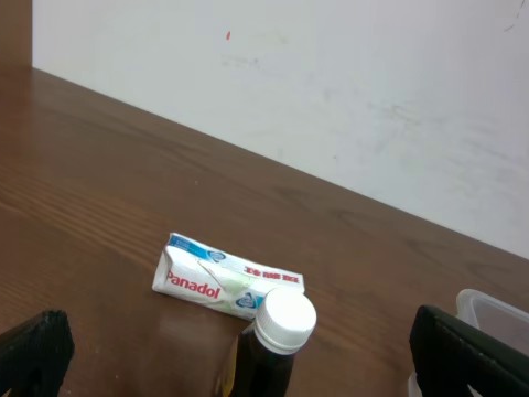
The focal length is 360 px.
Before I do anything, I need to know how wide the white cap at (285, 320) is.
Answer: 1.1 inches
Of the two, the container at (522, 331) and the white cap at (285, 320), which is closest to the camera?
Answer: the white cap
